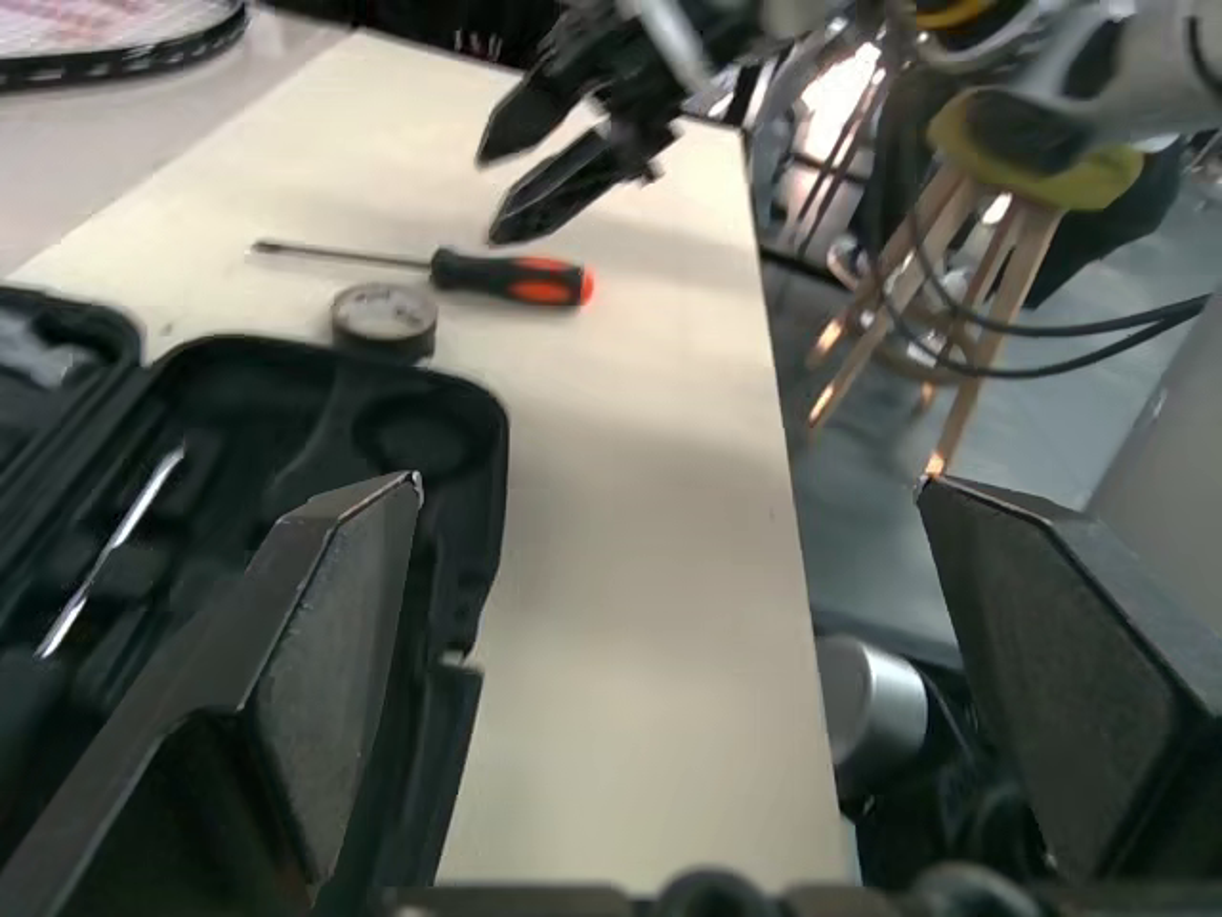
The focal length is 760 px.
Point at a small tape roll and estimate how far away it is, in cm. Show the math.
Position in the image: (375, 316)
Edges: (330, 314), (437, 325)
Size in pixels = √((437 − 330)² + (325 − 314)²) = 108 px
Real size ≈ 4.7 cm
Depth = focal length × real size / size in pixels = 760 × 4.7 / 108 = 33.1 cm
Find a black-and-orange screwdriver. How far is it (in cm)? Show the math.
Position in the image: (537, 281)
Edges: (251, 249), (592, 287)
Size in pixels = √((592 − 251)² + (287 − 249)²) = 343 px
Real size ≈ 17.4 cm
Depth = focal length × real size / size in pixels = 760 × 17.4 / 343 = 38.6 cm
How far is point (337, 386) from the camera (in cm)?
29.2
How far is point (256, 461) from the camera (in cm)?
26.4
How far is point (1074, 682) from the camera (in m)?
0.071
